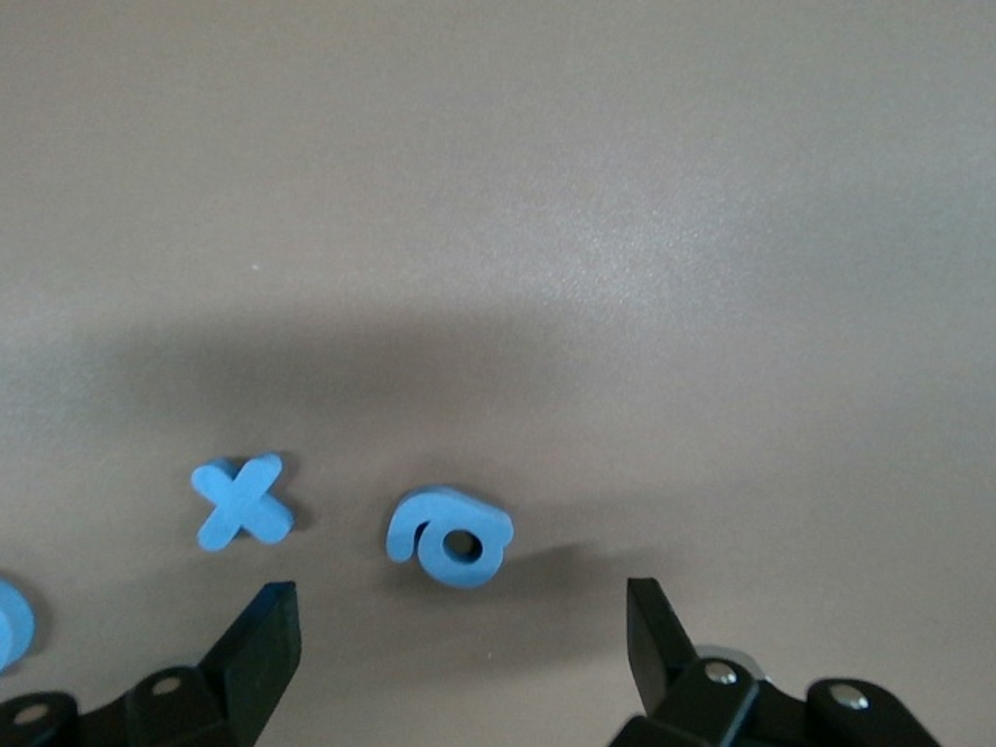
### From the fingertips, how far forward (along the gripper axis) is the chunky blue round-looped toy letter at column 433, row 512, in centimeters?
0.7 cm

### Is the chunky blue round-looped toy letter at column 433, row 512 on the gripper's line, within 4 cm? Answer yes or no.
Yes

